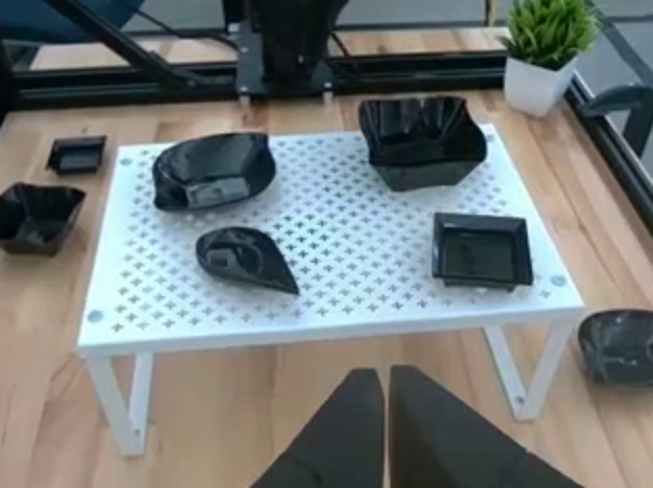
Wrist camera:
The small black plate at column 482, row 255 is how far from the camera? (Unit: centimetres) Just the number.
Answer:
43.8
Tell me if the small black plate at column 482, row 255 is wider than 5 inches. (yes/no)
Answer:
No.
